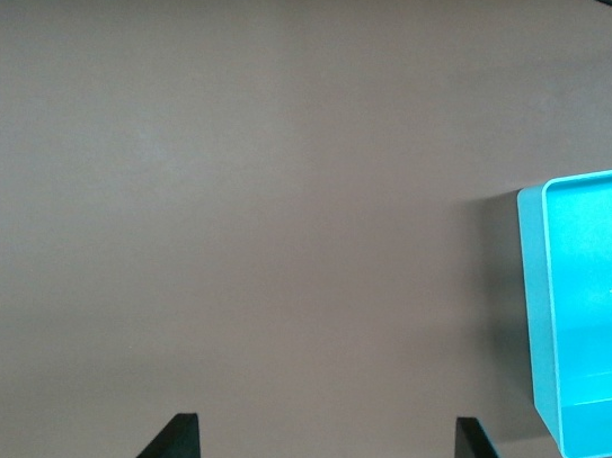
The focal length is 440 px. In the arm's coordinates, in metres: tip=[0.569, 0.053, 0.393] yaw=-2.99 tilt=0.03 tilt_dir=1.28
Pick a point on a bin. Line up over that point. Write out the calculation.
Bin: pixel (537, 321)
Going straight down, the gripper lands at: (351, 269)
Gap right in the picture ≈ 0.225 m
Gap up in the picture ≈ -0.060 m
Picture right, in the arm's axes = (cos(yaw), sin(yaw)) = (cos(-2.99), sin(-2.99)) = (-0.989, -0.151)
Picture up, in the arm's axes = (-sin(yaw), cos(yaw)) = (0.151, -0.989)
Move = gap right × picture right + gap up × picture up = 0.225 × (-0.989, -0.151) + (-0.060) × (0.151, -0.989) = (-0.232, 0.025) m
Target = tip + move = (0.569, 0.053) + (-0.232, 0.025) = (0.337, 0.078) m
Distance to move = √((-0.232)² + 0.025²) = 0.233 m
Lined up to begin with (within 0.02 m)? 0.233 ≥ 0.02, so no
